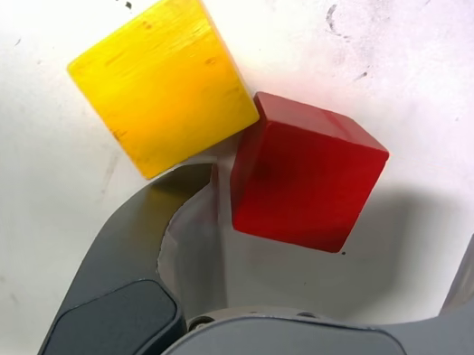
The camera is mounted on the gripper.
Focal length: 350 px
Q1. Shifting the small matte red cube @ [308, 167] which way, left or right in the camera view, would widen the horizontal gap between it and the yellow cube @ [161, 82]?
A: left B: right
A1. B

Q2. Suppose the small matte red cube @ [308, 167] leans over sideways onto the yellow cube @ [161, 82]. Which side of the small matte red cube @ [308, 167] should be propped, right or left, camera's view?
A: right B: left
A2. B

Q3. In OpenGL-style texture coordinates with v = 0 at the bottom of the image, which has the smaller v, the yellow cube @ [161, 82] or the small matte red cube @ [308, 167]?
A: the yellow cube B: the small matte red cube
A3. B

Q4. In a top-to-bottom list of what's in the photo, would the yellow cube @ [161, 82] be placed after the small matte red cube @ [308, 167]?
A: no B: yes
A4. A

